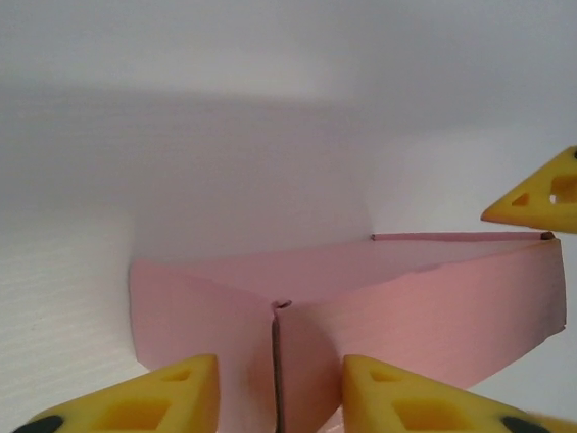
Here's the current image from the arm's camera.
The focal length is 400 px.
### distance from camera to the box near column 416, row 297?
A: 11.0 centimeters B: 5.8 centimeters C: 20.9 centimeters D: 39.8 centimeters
A

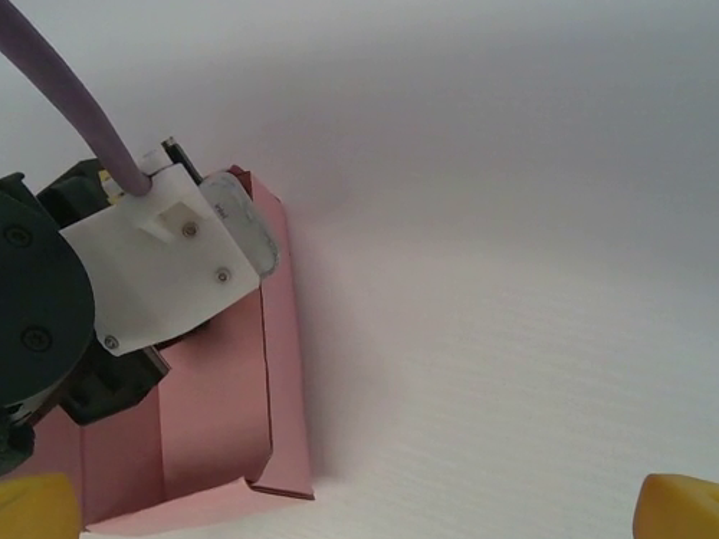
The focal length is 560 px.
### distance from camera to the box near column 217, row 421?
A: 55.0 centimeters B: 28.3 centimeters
B

